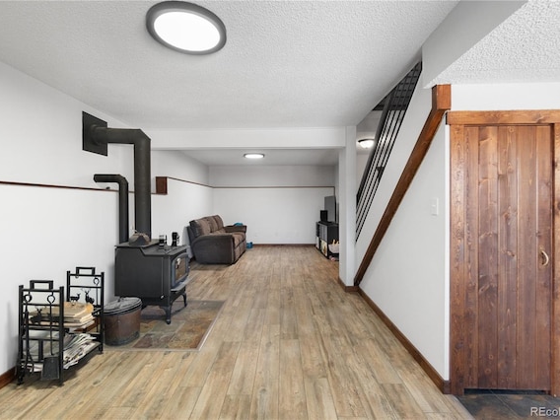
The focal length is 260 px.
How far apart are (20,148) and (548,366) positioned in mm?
4205

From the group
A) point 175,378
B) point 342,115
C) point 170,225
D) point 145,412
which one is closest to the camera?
point 145,412

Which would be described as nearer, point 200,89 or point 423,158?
point 423,158

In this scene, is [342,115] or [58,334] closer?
[58,334]

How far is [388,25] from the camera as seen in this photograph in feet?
5.06

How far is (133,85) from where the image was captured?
2.35 meters

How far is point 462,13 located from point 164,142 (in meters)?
3.56

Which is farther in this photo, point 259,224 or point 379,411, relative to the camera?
point 259,224

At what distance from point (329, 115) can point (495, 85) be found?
5.66ft

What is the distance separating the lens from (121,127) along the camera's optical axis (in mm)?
3406

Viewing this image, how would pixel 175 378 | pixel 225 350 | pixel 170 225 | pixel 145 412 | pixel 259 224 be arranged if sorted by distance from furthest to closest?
pixel 259 224
pixel 170 225
pixel 225 350
pixel 175 378
pixel 145 412

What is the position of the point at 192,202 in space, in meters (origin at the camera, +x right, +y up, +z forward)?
(-2.11, 0.18, 6.24)

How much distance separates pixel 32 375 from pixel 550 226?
3.88 meters

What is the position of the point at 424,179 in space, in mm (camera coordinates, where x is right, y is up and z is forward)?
(1140, 239, 2050)

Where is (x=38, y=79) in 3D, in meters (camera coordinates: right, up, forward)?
(-2.06, 1.11, 2.20)

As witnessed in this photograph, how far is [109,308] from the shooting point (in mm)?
2425

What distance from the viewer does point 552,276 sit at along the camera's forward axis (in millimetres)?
1760

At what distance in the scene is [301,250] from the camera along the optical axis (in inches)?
291

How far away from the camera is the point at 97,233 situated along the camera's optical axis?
9.43 ft

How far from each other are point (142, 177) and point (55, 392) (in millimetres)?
2018

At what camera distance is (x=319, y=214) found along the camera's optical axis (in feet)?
26.5

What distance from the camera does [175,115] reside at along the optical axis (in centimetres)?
319

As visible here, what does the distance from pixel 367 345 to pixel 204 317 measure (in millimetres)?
1804
